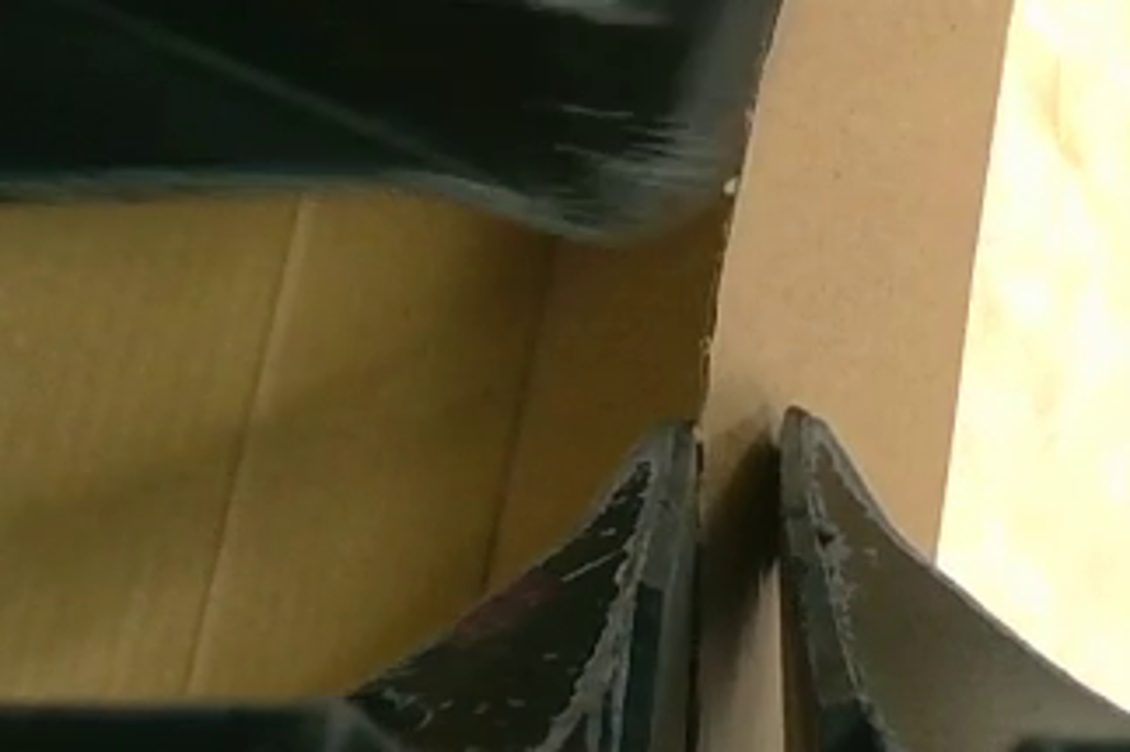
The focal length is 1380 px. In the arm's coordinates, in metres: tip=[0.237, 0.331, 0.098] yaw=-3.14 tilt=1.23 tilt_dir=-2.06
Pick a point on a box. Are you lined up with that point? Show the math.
Box: pixel (155, 449)
Where the gripper would land if lowered straight down: (738, 445)
Gap right in the image ≈ -0.018 m
Gap up in the image ≈ -0.002 m
Image right, in the arm's axes = (cos(yaw), sin(yaw)) = (cos(-3.14), sin(-3.14)) = (-1.000, -0.002)
Image up, in the arm's axes = (-sin(yaw), cos(yaw)) = (0.002, -1.000)
Move = gap right * image right + gap up * image up = -0.018 * (-1.000, -0.002) + (-0.002) * (0.002, -1.000) = (0.018, 0.002) m
Goal = tip + move = (0.237, 0.331) + (0.018, 0.002) = (0.255, 0.333) m
Length of the move = sqrt(0.018^2 + 0.002^2) = 0.018 m
Lined up (within 0.02 m)? 0.018 < 0.02, so yes
